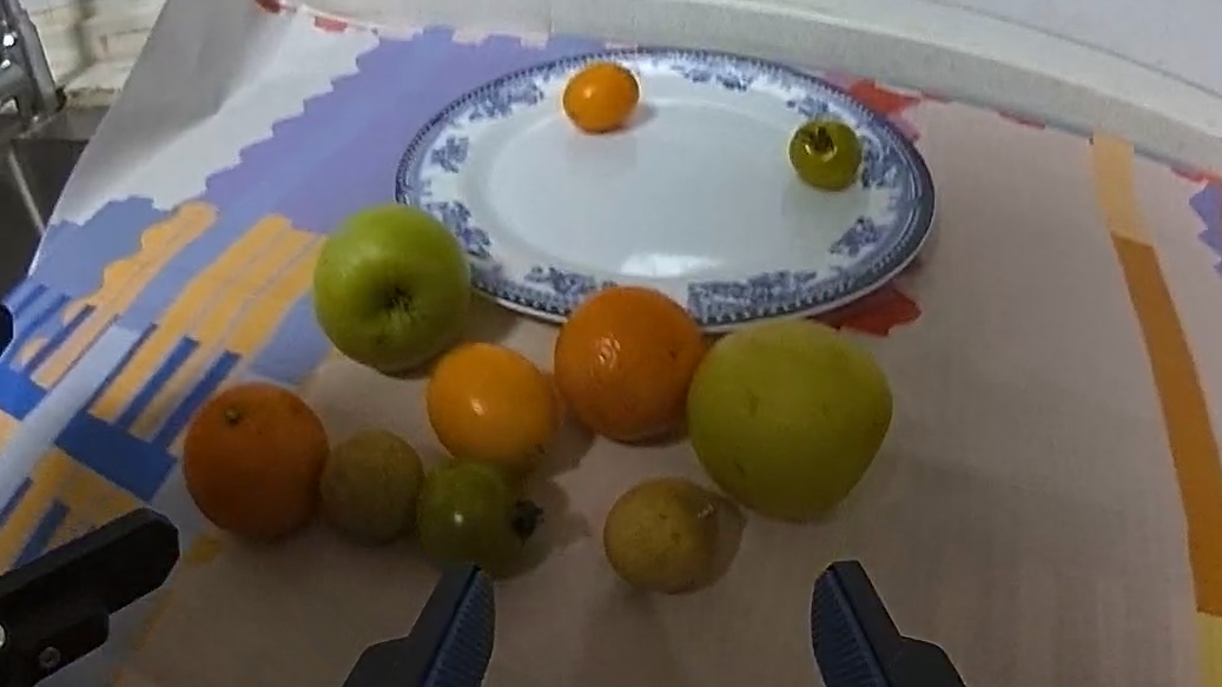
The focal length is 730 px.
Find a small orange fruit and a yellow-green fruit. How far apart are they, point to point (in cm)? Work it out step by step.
Small orange fruit: pixel (252, 444), depth ≈ 15.8 cm
Yellow-green fruit: pixel (790, 407), depth ≈ 15.7 cm
Offset in the image plane ≈ 12.8 cm
Depth offset = 15.8 - 15.7 = 0.1 cm
Total distance = √(offset in the image plane² + depth offset²) = √(12.8² + 0.1²) = 12.8 cm
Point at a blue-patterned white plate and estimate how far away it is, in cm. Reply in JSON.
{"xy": [691, 205], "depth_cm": 27.8}
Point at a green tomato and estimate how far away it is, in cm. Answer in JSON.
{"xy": [829, 152], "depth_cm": 27.5}
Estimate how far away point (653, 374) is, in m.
0.18
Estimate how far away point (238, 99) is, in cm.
37.7
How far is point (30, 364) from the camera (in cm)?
21.7
